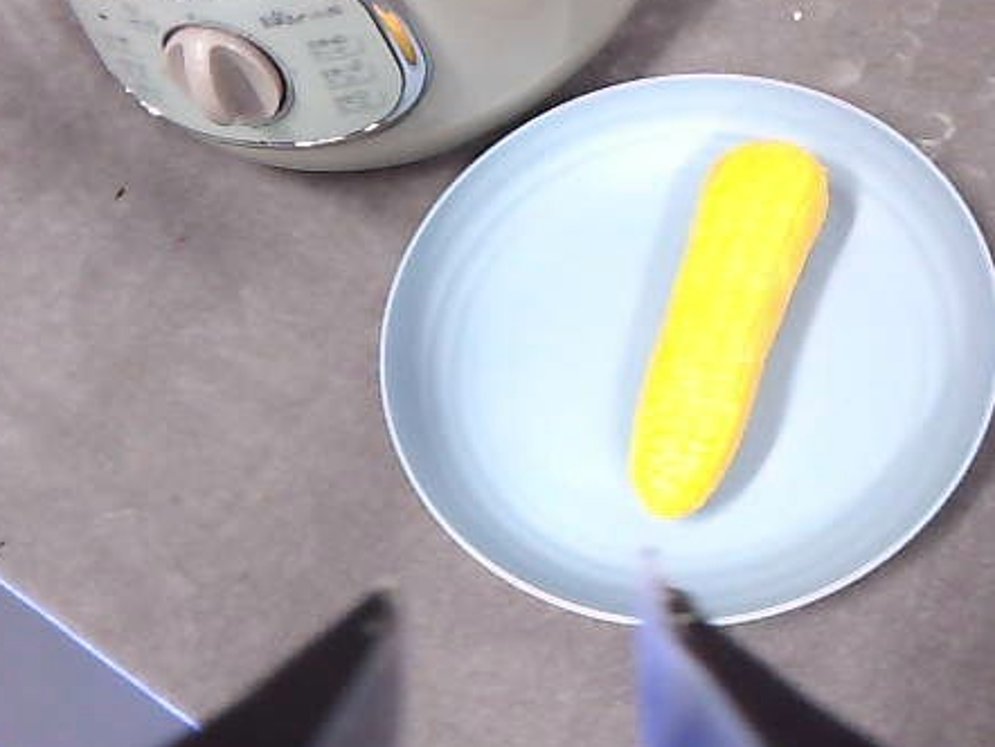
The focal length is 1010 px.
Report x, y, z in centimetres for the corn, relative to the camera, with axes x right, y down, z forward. (7.8, -7.2, 33.0)
